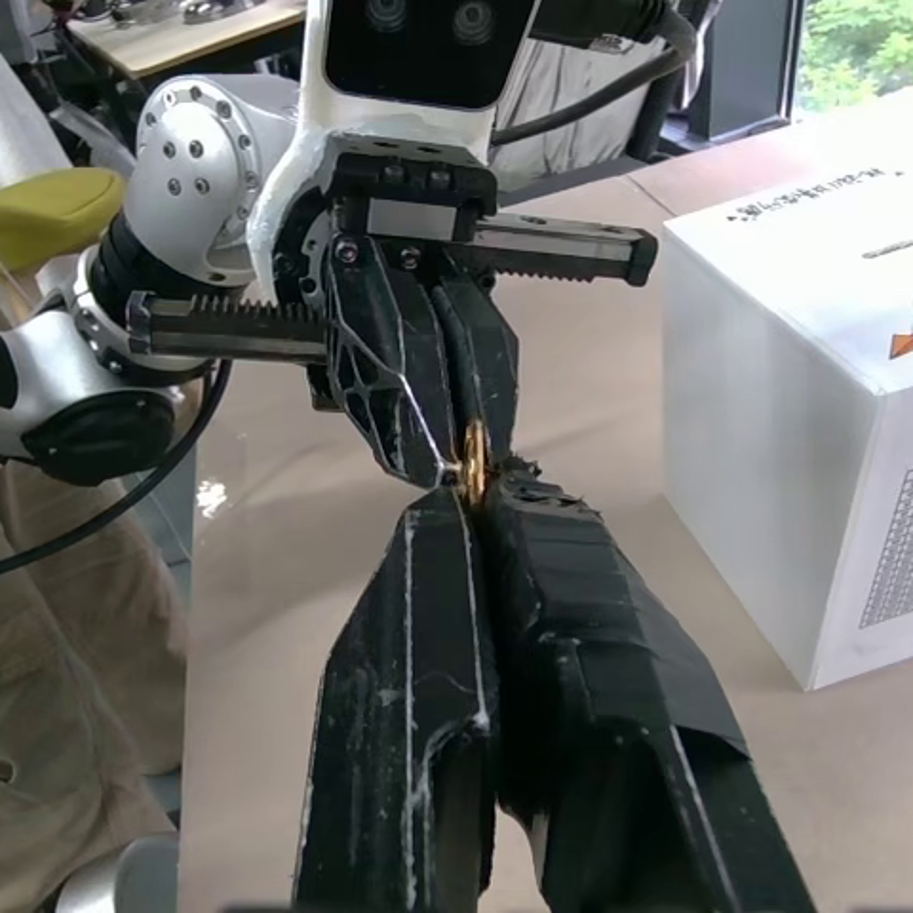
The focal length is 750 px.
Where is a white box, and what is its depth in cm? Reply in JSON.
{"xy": [843, 470], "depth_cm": 22.6}
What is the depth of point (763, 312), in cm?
24.4
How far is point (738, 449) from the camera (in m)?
0.29
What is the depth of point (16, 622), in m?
0.61
